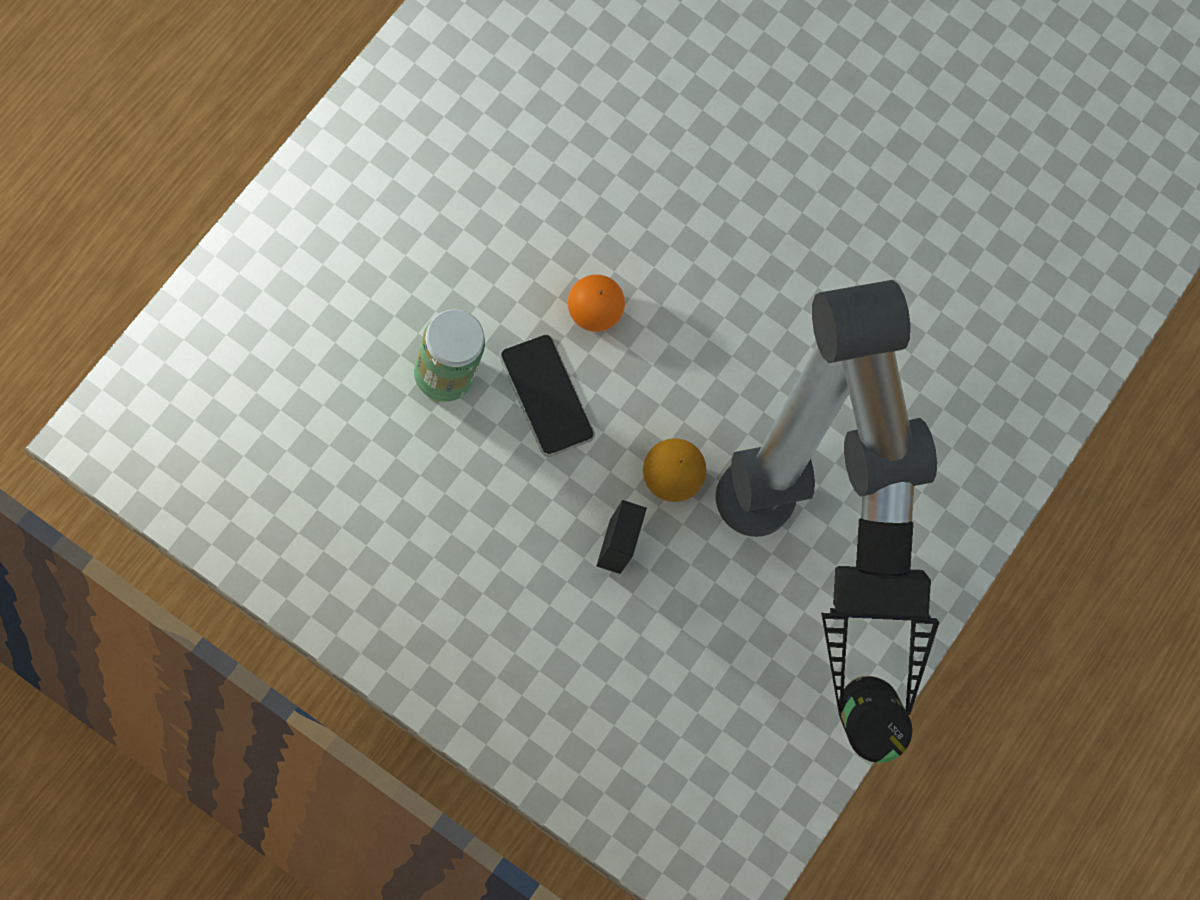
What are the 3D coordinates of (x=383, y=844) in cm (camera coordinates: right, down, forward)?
(-25.1, 45.8, 280.6)

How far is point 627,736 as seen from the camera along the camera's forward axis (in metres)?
2.953

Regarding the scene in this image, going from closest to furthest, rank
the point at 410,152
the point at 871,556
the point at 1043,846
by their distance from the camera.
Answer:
1. the point at 871,556
2. the point at 410,152
3. the point at 1043,846

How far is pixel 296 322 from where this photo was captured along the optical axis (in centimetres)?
303.9

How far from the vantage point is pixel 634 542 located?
2.928m

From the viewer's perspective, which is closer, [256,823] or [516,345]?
[516,345]

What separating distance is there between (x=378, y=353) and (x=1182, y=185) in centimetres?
113.0

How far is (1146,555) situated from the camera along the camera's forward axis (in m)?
3.892

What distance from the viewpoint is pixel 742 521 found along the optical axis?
3.020 meters

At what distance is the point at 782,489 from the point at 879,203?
1.632 feet

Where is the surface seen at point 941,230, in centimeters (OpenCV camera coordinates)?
(45.5, -29.3, 322.1)

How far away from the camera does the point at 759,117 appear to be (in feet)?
10.584

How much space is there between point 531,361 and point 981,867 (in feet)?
3.904

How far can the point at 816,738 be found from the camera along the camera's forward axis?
2990mm

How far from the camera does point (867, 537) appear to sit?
8.852ft

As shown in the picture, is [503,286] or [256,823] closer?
[503,286]

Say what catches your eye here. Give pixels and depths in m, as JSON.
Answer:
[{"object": "jar", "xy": [875, 719], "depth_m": 2.670}]

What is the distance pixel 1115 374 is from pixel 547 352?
76.1 centimetres
